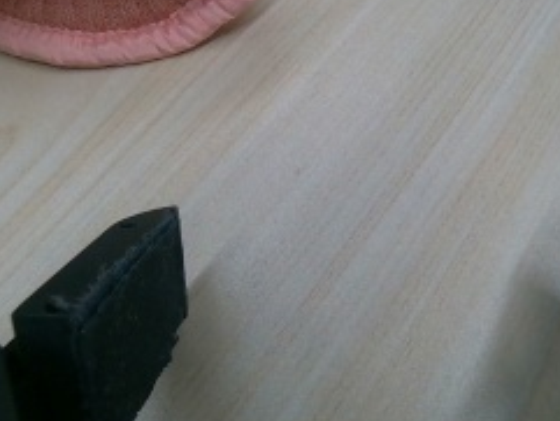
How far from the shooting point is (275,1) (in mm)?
146

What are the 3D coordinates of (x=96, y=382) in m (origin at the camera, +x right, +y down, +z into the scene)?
(-0.022, 0.021, 0.065)

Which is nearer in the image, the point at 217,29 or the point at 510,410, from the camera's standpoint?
the point at 510,410

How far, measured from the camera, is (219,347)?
0.102m

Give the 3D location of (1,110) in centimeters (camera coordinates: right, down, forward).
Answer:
(-6.9, -2.5, 13.5)

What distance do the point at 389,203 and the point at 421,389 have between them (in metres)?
0.040

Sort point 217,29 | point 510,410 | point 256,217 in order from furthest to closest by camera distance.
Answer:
point 217,29
point 256,217
point 510,410

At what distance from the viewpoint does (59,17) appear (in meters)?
0.134

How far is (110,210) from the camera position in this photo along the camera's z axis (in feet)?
0.388

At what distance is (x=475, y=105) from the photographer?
0.402ft

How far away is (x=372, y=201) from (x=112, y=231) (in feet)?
0.186

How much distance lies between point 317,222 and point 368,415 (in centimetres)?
4.1

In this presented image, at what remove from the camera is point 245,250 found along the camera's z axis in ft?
0.363

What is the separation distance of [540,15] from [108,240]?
0.423 feet

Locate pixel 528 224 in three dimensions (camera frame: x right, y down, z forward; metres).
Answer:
(0.055, 0.003, 0.107)

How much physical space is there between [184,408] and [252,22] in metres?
0.101

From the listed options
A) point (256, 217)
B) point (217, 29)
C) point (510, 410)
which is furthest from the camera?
point (217, 29)

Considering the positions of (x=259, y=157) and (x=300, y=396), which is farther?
(x=259, y=157)

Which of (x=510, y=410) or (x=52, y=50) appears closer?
(x=510, y=410)

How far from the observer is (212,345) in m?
0.102

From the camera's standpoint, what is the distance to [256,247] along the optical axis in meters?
0.111

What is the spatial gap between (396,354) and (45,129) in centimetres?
9.9

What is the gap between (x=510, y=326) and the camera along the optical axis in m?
0.097
